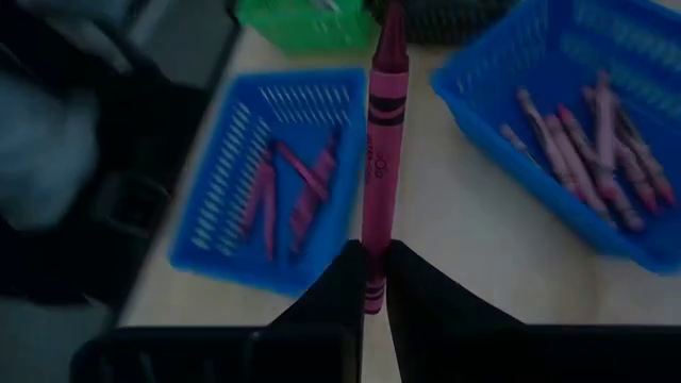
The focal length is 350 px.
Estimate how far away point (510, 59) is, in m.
0.232
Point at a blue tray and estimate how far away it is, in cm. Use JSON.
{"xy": [287, 106], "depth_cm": 28.6}
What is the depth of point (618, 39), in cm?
20.8
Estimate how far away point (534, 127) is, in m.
0.231
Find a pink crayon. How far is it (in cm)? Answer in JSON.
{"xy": [561, 171], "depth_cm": 21.4}
